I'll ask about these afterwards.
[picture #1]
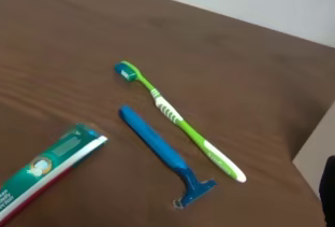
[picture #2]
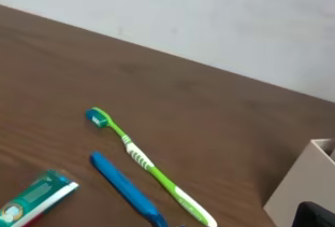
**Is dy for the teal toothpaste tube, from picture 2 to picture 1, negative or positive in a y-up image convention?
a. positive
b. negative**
a. positive

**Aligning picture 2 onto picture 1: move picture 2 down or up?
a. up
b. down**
a. up

